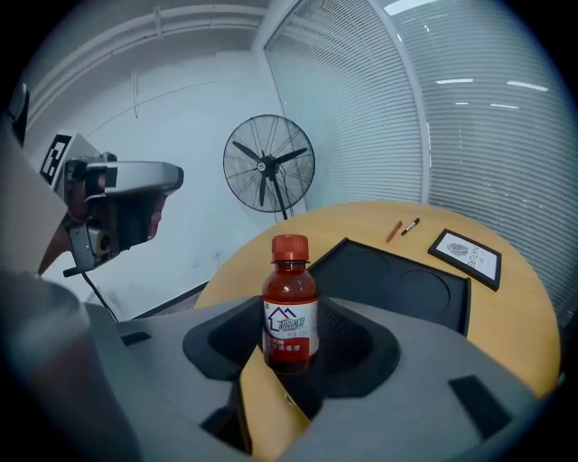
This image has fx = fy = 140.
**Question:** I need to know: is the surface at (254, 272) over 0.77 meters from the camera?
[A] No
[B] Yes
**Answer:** [A]

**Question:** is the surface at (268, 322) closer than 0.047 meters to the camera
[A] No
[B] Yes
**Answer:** [A]

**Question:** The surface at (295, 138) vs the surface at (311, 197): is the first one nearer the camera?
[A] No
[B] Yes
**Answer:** [B]

